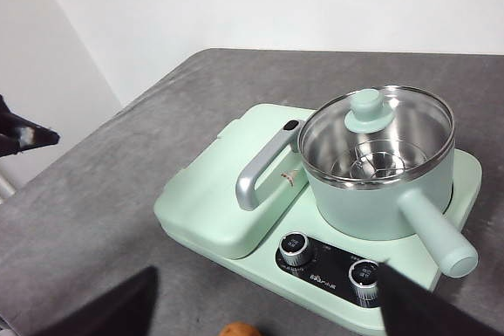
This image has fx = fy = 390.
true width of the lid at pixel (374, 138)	0.094 m
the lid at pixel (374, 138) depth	0.406 m
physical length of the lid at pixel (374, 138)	0.149 m
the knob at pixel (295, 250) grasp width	0.031 m
